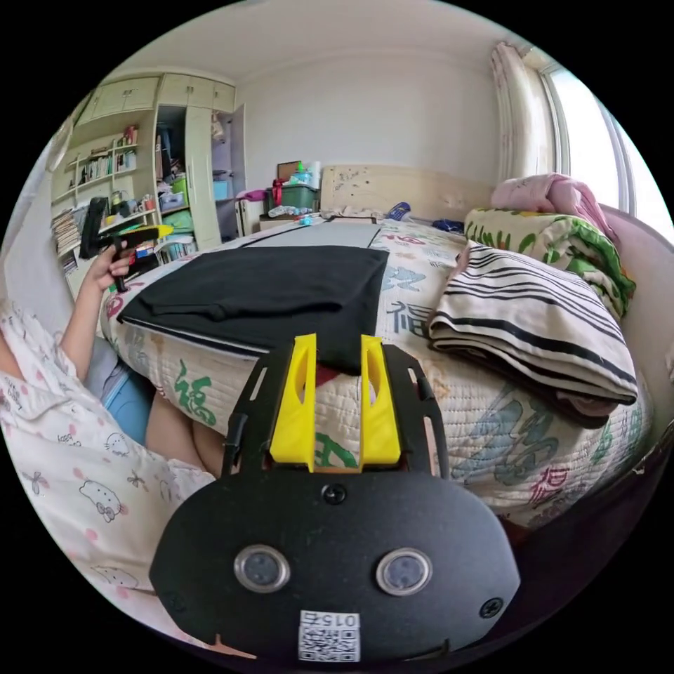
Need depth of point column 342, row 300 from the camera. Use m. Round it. 0.24 m
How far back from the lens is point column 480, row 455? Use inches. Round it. 5 in
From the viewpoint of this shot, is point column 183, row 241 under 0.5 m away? nope
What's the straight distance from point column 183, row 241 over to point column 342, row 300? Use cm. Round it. 197 cm
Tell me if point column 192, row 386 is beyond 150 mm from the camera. yep
